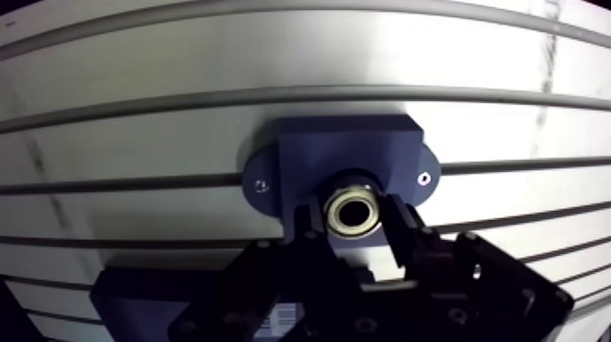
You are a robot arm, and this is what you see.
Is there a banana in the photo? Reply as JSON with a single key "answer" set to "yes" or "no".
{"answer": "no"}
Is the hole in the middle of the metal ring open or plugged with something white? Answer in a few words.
Open
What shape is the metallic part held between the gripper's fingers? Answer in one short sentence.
It is round, like a ring.
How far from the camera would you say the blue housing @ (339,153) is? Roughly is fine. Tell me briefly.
Somewhere near 17 cm.
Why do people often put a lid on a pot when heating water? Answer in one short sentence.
A lid keeps heat in, so the water boils sooner.
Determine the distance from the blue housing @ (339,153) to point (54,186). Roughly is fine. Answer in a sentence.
It comes to 20 cm.
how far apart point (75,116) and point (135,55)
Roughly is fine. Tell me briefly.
6 cm or so.
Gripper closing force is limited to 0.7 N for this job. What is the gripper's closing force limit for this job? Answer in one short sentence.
The closing force limit is 0.7 N.
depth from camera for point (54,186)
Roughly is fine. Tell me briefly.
21 cm.
